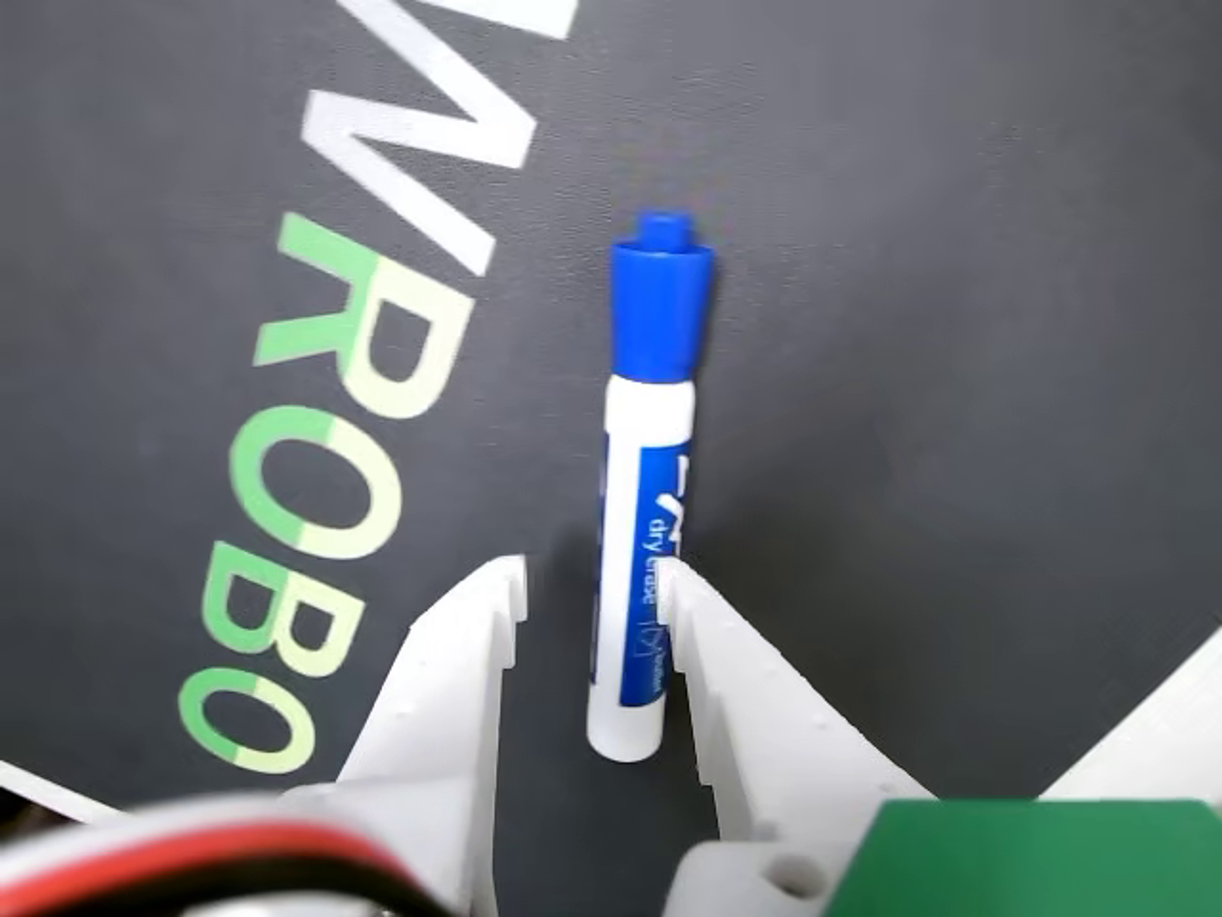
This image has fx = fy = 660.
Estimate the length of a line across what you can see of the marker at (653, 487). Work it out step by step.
Real size ≈ 1.7 cm
Endpoints: (603, 484), (685, 489)
Size in the image = √((685 − 603)² + (489 − 484)²) = 82 px
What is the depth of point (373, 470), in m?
0.150
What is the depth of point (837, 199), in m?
0.120
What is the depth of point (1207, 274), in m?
0.120
